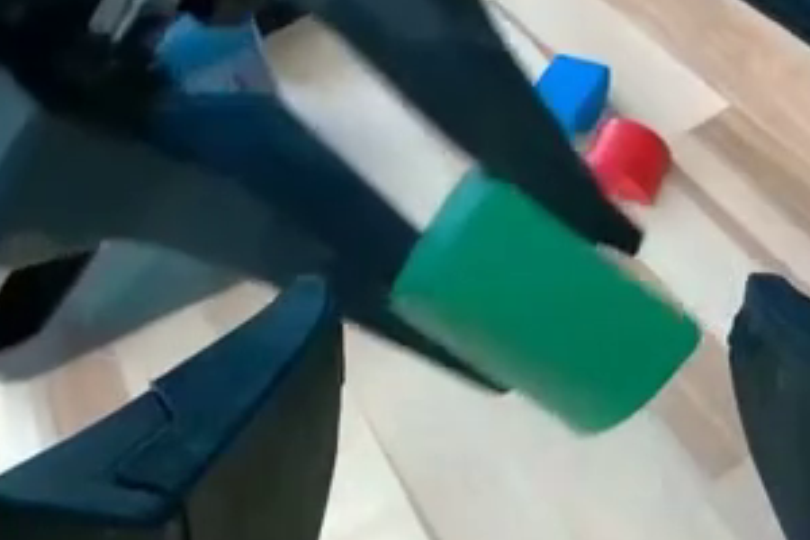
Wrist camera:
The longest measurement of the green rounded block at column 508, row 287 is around 3.5 centimeters.
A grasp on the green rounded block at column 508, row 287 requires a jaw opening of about 2.0 centimeters.
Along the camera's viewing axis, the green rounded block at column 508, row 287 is 10.7 centimeters out.
